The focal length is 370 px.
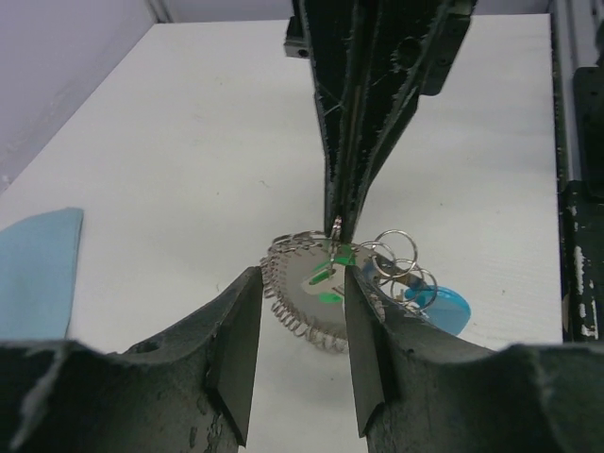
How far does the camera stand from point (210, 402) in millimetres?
68

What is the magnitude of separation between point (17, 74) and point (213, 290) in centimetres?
47.6

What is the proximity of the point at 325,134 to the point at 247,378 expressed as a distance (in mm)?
88

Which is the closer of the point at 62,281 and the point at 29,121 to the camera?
the point at 62,281

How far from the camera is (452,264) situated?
33.9 centimetres

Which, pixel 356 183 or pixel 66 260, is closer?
pixel 356 183

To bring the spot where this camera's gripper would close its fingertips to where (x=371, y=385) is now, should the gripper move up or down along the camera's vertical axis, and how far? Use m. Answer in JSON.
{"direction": "down", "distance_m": 0.018}

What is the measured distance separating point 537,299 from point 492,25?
421mm

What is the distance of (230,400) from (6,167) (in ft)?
2.109

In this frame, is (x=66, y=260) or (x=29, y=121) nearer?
(x=66, y=260)

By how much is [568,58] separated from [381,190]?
310 millimetres

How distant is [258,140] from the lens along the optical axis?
1.582 feet

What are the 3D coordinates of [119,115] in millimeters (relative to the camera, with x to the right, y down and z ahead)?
(-297, -174, 576)

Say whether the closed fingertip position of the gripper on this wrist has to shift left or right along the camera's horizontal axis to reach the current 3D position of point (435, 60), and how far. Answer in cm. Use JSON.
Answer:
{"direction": "right", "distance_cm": 5.6}

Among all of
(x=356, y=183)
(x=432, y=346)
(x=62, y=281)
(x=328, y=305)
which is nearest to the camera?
(x=432, y=346)

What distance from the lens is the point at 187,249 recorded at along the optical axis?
40.5cm

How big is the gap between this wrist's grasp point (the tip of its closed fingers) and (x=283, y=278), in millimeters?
57

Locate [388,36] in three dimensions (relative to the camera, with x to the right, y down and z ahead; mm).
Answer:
(25, -59, 114)

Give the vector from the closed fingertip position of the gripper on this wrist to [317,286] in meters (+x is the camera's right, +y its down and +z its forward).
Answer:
(0.007, 0.013, 0.044)

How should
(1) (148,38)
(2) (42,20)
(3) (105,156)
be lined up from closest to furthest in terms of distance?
1. (3) (105,156)
2. (2) (42,20)
3. (1) (148,38)

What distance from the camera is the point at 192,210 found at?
0.435 metres

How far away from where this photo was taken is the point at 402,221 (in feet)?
1.226

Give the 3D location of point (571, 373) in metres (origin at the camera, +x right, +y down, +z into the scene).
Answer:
(0.023, 0.013, 0.032)

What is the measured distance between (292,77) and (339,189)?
1.476ft

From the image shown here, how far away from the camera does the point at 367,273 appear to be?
0.563 ft

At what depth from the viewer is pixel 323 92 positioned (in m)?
0.129

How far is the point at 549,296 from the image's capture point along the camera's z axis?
0.307 m
